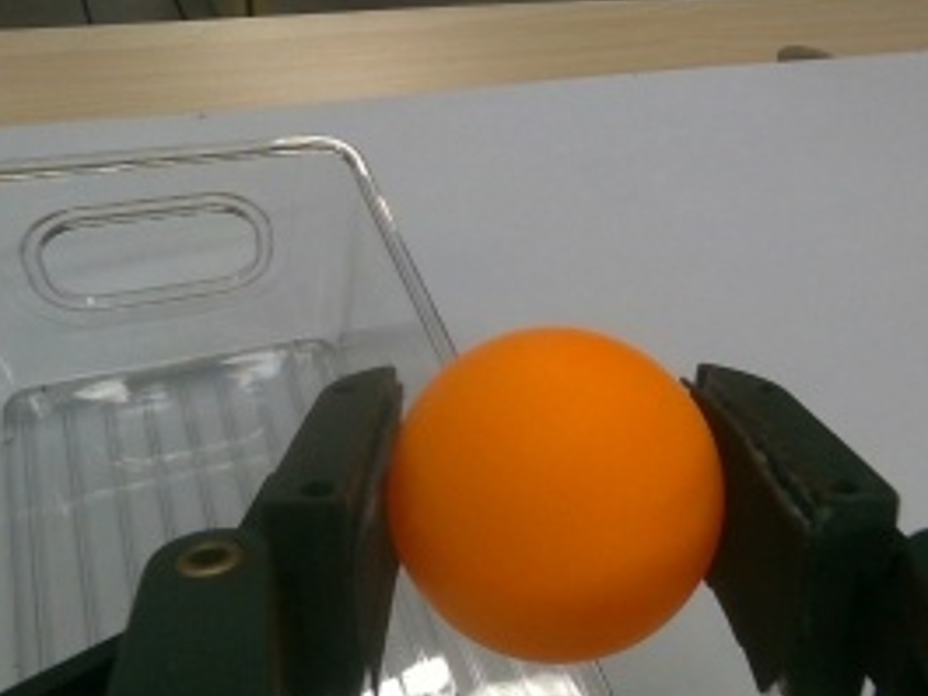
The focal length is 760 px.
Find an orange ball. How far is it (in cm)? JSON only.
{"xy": [551, 494], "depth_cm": 6.8}
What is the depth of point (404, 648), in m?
0.187
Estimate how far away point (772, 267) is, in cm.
29.9
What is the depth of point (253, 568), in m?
0.065
